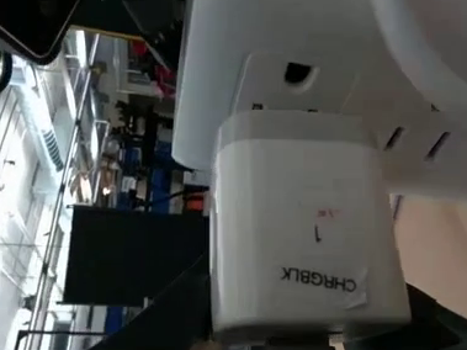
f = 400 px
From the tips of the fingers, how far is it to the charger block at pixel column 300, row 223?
Right now, the charger block at pixel column 300, row 223 is 4.1 centimetres from the gripper tips.
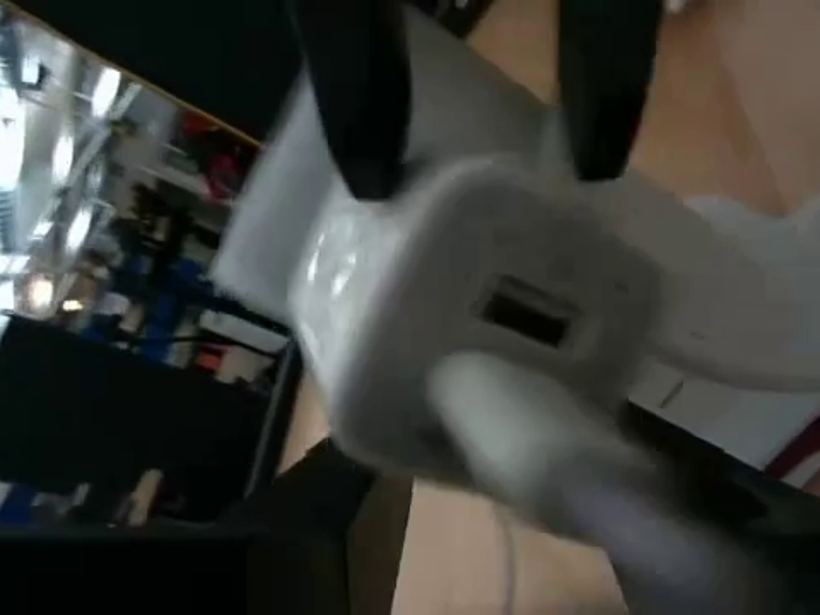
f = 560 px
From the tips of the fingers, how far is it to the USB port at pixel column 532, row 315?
Right now, the USB port at pixel column 532, row 315 is 4.0 centimetres from the gripper tips.
